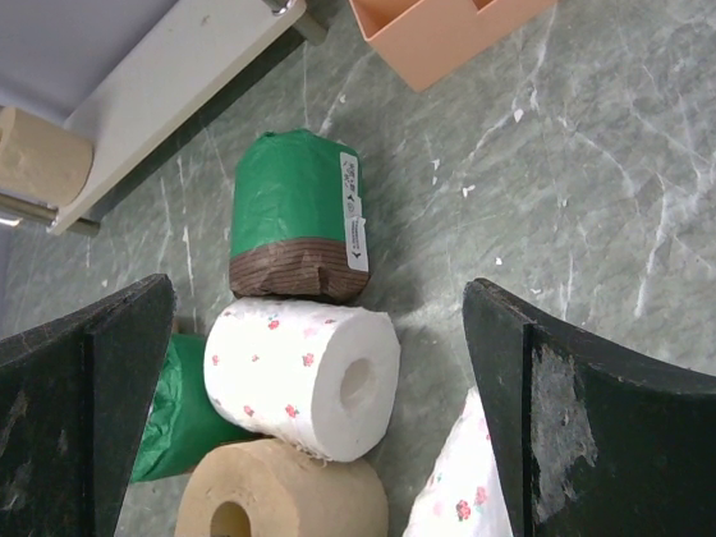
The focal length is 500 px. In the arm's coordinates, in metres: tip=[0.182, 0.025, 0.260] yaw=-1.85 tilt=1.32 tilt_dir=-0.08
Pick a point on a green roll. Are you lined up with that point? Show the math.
Green roll: pixel (183, 427)
Spot straight below the gripper: (558, 360)
Gap right in the image ≈ -0.250 m
Gap up in the image ≈ -0.045 m
Image right, in the arm's axes = (cos(yaw), sin(yaw)) = (cos(-1.85), sin(-1.85)) = (-0.276, -0.961)
Image up, in the arm's axes = (-sin(yaw), cos(yaw)) = (0.961, -0.276)
Move = gap right × image right + gap up × image up = -0.250 × (-0.276, -0.961) + (-0.045) × (0.961, -0.276) = (0.026, 0.253) m
Target = tip + move = (0.182, 0.025) + (0.026, 0.253) = (0.208, 0.278) m
Length of the move = √(0.026² + 0.253²) = 0.254 m
Lined up (within 0.02 m)? 0.254 ≥ 0.02, so no
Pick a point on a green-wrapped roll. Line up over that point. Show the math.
Green-wrapped roll: pixel (297, 230)
Spot straight below the gripper: (558, 360)
Gap right in the image ≈ -0.152 m
Gap up in the image ≈ 0.097 m
Image right, in the arm's axes = (cos(yaw), sin(yaw)) = (cos(-1.85), sin(-1.85)) = (-0.276, -0.961)
Image up, in the arm's axes = (-sin(yaw), cos(yaw)) = (0.961, -0.276)
Move = gap right × image right + gap up × image up = -0.152 × (-0.276, -0.961) + 0.097 × (0.961, -0.276) = (0.135, 0.119) m
Target = tip + move = (0.182, 0.025) + (0.135, 0.119) = (0.317, 0.144) m
Length of the move = √(0.135² + 0.119²) = 0.180 m
Lined up before the move (within 0.02 m)? 0.180 ≥ 0.02, so no
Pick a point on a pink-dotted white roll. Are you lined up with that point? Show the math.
Pink-dotted white roll: pixel (299, 371)
Spot straight below the gripper: (558, 360)
Gap right in the image ≈ -0.137 m
Gap up in the image ≈ -0.008 m
Image right, in the arm's axes = (cos(yaw), sin(yaw)) = (cos(-1.85), sin(-1.85)) = (-0.276, -0.961)
Image up, in the arm's axes = (-sin(yaw), cos(yaw)) = (0.961, -0.276)
Move = gap right × image right + gap up × image up = -0.137 × (-0.276, -0.961) + (-0.008) × (0.961, -0.276) = (0.030, 0.134) m
Target = tip + move = (0.182, 0.025) + (0.030, 0.134) = (0.212, 0.159) m
Length of the move = √(0.030² + 0.134²) = 0.137 m
Lined up (within 0.02 m)? 0.137 ≥ 0.02, so no
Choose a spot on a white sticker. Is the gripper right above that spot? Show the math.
White sticker: pixel (354, 224)
Spot straight below the gripper: (558, 360)
Gap right in the image ≈ -0.127 m
Gap up in the image ≈ 0.110 m
Image right, in the arm's axes = (cos(yaw), sin(yaw)) = (cos(-1.85), sin(-1.85)) = (-0.276, -0.961)
Image up, in the arm's axes = (-sin(yaw), cos(yaw)) = (0.961, -0.276)
Move = gap right × image right + gap up × image up = -0.127 × (-0.276, -0.961) + 0.110 × (0.961, -0.276) = (0.141, 0.092) m
Target = tip + move = (0.182, 0.025) + (0.141, 0.092) = (0.323, 0.117) m
Length of the move = √(0.141² + 0.092²) = 0.168 m
Lined up (within 0.02 m)? 0.168 ≥ 0.02, so no
